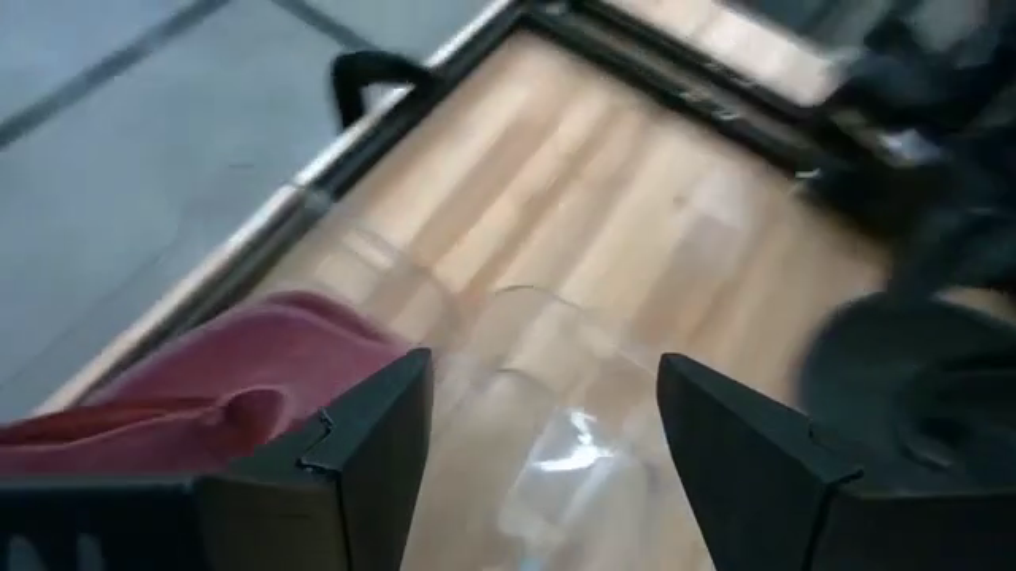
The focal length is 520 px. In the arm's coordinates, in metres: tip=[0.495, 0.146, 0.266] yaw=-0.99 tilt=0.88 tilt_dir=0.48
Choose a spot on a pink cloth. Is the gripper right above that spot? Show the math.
Pink cloth: pixel (238, 379)
Spot straight below the gripper: (480, 519)
Gap right in the image ≈ -0.147 m
Gap up in the image ≈ 0.067 m
Image right, in the arm's axes = (cos(yaw), sin(yaw)) = (cos(-0.99), sin(-0.99)) = (0.549, -0.836)
Image up, in the arm's axes = (-sin(yaw), cos(yaw)) = (0.836, 0.549)
Move = gap right · image right + gap up · image up = -0.147 · (0.549, -0.836) + 0.067 · (0.836, 0.549) = (-0.025, 0.160) m
Target = tip + move = (0.495, 0.146) + (-0.025, 0.160) = (0.470, 0.306) m
Distance to move = √((-0.025)² + 0.160²) = 0.162 m
Lined up (within 0.02 m)? 0.162 ≥ 0.02, so no
